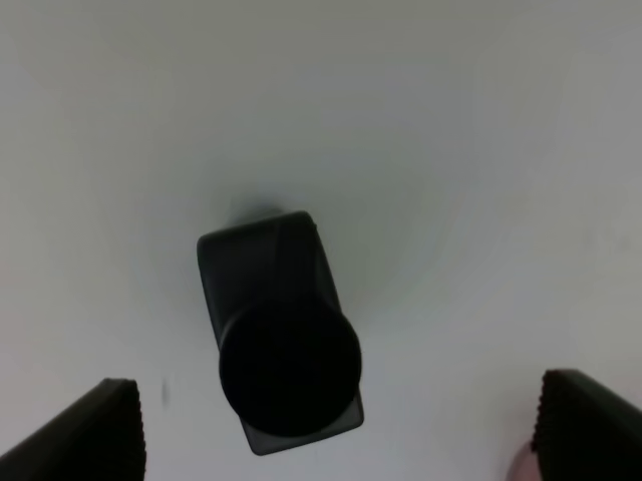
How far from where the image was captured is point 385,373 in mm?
267

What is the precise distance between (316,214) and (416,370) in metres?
0.08

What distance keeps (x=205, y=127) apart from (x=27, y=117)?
71mm

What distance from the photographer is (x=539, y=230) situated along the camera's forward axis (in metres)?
0.27

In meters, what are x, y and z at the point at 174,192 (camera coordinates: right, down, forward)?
(-0.061, -0.018, 0.257)

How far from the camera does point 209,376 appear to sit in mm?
260

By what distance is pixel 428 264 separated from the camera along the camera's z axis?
268mm

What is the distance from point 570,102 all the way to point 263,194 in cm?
14.1

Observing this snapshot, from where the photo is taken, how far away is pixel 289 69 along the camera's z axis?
0.855 feet

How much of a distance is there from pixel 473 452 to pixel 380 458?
0.04 m

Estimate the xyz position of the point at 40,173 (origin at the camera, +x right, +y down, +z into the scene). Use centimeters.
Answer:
(-11.4, -2.6, 25.3)

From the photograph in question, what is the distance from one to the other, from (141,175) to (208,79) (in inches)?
1.93

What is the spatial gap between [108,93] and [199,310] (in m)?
0.10

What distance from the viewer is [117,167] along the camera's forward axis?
0.26m

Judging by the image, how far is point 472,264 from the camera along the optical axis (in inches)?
10.61

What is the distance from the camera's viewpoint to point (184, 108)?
10.13 inches

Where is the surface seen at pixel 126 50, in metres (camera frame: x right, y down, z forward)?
(-0.080, -0.077, 0.255)

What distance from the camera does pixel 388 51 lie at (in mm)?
265
